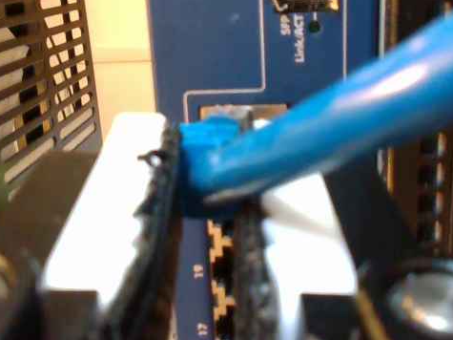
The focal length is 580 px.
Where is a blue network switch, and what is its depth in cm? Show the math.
Pixel: (223, 46)
Endpoints: (150, 13), (378, 13)
Size in the image = 378 - 150 = 228 px
True size ≈ 4.3 cm
Depth = focal length × true size / size in the image = 580 × 4.3 / 228 = 10.9 cm
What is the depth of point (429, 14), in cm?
9.6
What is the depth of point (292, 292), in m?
0.064
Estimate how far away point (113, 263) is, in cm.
6.8
